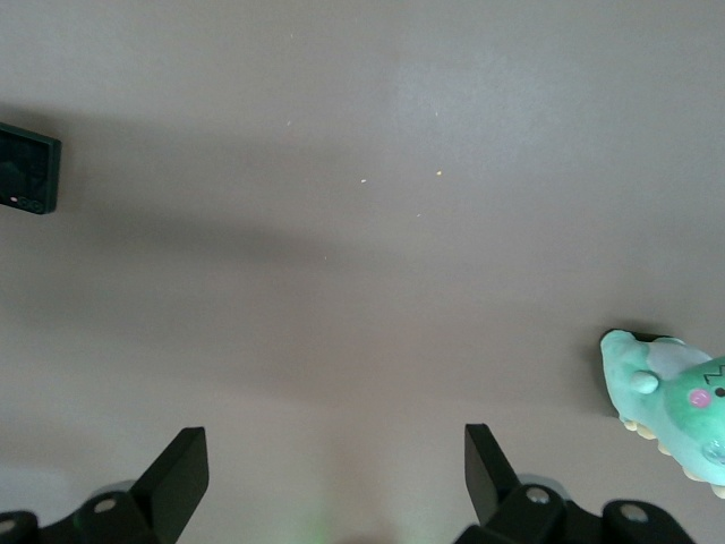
The depth of the spot at (688, 433) is 40.9 cm.
The distance from the camera to the spot at (683, 183) comes out to 48.3 cm.
The range from the camera to the spot at (262, 482) is 61.2 cm.
Seen from the camera, of the spot at (264, 402) and the spot at (588, 68) the further one is the spot at (264, 402).
Relative to the camera, the spot at (139, 411) is deeper than the spot at (68, 87) by 12.6 cm.
The vector from the spot at (264, 402) to the spot at (683, 183) has a length of 56.2 cm.
